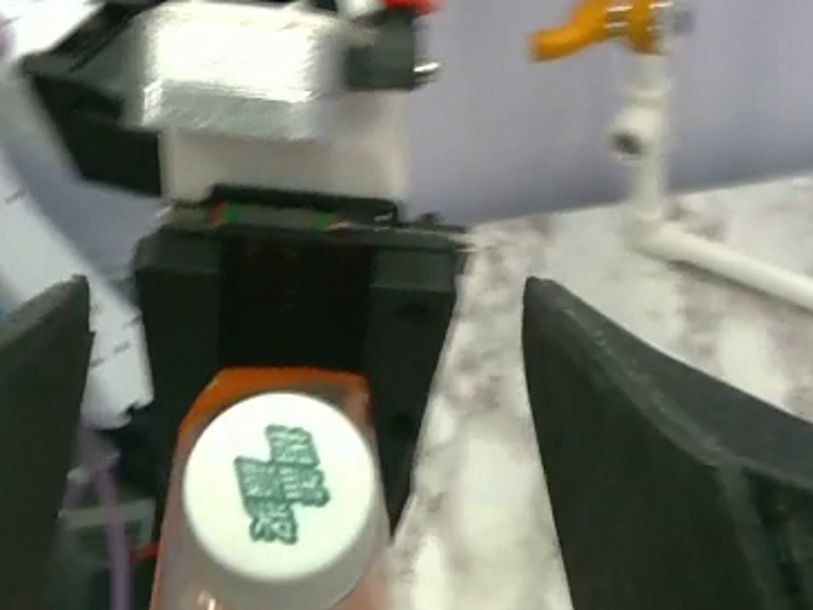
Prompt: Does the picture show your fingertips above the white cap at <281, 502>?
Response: yes

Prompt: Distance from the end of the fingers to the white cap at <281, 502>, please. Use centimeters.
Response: 3.4cm

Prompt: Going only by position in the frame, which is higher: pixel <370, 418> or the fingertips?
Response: the fingertips

